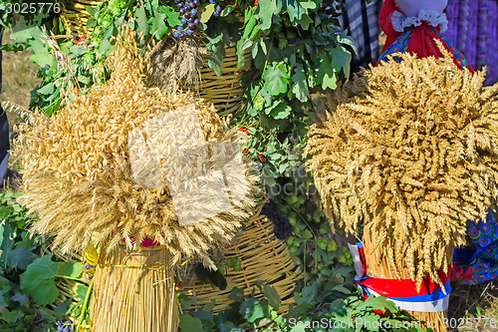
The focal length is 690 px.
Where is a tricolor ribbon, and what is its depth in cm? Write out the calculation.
Position in the image: (401, 287)
Edge pixels: (355, 269), (447, 304)
Span in the image = √((447 - 355)² + (304 - 269)²) = 98 px
True span ≈ 22.3 cm
Distance = focal length × true span / span in the image = 690 × 22.3 / 98 = 157.0 cm
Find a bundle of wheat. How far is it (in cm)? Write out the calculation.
Position in the image: (135, 184)
Edge pixels: (118, 38), (171, 328)
Span in the image = √((171 - 118)² + (328 - 38)²) = 295 px
True span ≈ 52.1 cm
Distance = focal length × true span / span in the image = 690 × 52.1 / 295 = 121.9 cm
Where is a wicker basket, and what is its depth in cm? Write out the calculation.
Position in the image: (253, 268)
Edge pixels: (186, 309), (286, 247)
Span in the image = √((286 - 186)² + (309 - 247)²) = 118 px
True span ≈ 29.5 cm
Distance = focal length × true span / span in the image = 690 × 29.5 / 118 = 172.5 cm
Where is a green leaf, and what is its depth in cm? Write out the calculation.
Position in the image: (41, 280)
Edge pixels: (41, 257), (41, 304)
Span in the image = 304 - 257 = 47 px
True span ≈ 10.8 cm
Distance = focal length × true span / span in the image = 690 × 10.8 / 47 = 158.6 cm
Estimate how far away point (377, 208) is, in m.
1.459
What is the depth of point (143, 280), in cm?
127.1
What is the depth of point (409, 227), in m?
1.429
